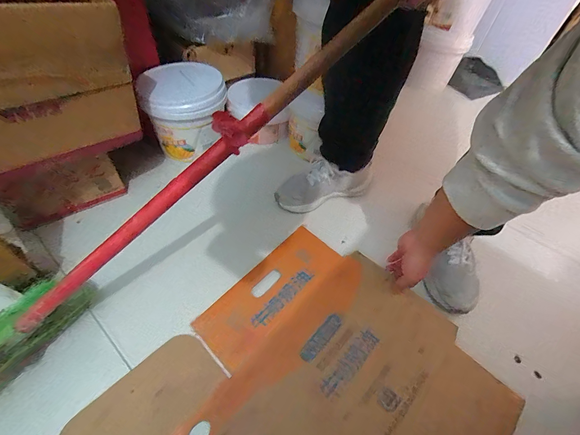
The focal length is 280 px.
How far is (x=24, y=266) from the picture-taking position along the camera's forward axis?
45.5cm

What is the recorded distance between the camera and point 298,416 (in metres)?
0.42

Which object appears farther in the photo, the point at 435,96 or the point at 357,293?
the point at 435,96

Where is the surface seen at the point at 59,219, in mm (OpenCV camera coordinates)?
(-516, 6, 619)

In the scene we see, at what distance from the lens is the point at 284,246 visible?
582 millimetres

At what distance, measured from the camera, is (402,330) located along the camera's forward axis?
48.5 centimetres

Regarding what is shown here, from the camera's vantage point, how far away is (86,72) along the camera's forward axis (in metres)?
0.43

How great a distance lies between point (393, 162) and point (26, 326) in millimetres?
1284

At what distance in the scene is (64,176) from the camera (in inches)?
20.86

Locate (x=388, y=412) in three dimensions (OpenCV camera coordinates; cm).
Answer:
(14.9, 29.5, 41.9)

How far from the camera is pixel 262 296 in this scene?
1.735 ft

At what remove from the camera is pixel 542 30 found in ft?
3.46

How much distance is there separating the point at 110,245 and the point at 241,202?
0.35m

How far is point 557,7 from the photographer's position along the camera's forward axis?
1014 mm

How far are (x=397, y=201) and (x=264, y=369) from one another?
1.03 meters

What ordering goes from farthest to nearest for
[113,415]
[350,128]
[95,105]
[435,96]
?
[435,96] > [350,128] > [95,105] > [113,415]

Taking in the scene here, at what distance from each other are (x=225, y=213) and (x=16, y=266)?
0.36 m

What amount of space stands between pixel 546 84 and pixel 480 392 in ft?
1.46

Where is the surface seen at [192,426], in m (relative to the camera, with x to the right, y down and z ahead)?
(-0.143, 0.306, 0.406)

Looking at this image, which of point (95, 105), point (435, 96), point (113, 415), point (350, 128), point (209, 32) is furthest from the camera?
point (435, 96)

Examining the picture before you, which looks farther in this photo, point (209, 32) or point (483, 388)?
point (209, 32)

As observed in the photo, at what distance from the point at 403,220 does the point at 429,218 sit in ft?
2.83

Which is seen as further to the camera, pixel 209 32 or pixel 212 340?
pixel 209 32
